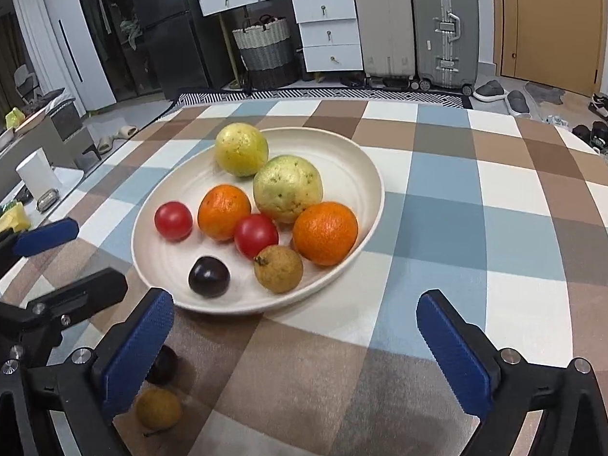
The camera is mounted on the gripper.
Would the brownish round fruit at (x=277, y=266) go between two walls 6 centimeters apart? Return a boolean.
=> true
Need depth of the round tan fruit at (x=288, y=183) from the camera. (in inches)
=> 7.3 inches
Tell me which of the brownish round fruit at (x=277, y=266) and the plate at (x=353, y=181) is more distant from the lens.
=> the plate
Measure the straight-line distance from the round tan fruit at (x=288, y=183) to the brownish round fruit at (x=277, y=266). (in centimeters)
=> 5.4 centimeters
